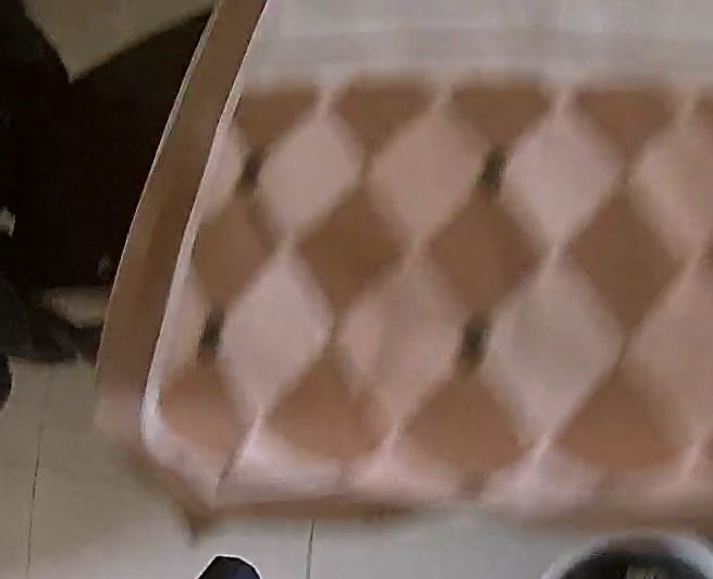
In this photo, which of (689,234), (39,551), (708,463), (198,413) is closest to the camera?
(708,463)

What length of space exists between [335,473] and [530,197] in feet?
0.461

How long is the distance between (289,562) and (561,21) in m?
0.868

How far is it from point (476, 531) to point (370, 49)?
0.750 metres

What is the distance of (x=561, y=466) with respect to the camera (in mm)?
234

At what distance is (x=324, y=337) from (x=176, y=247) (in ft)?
0.306

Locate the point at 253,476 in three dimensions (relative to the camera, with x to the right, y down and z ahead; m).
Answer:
(-0.048, 0.080, 0.285)

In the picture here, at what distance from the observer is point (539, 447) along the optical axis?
23.6 centimetres

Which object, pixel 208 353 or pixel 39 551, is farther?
pixel 39 551

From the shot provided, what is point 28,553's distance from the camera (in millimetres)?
1085

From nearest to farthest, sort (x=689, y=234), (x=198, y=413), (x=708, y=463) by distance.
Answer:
1. (x=708, y=463)
2. (x=689, y=234)
3. (x=198, y=413)

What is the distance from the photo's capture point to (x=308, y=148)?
0.313 metres

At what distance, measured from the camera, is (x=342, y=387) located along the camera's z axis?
26.0 cm

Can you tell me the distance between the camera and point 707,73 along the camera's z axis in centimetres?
27.8

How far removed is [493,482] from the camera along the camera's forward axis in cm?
24.5

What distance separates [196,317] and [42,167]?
69.9 cm

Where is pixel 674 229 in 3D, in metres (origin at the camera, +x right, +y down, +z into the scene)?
(0.128, -0.027, 0.249)

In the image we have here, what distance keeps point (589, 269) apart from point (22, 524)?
4.016ft

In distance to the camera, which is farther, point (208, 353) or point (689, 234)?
point (208, 353)

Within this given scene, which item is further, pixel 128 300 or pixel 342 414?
pixel 128 300

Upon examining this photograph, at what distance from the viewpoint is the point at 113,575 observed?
3.349 ft

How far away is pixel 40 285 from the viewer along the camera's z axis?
770mm

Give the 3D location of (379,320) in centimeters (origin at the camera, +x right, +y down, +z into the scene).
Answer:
(0.9, 1.2, 26.6)
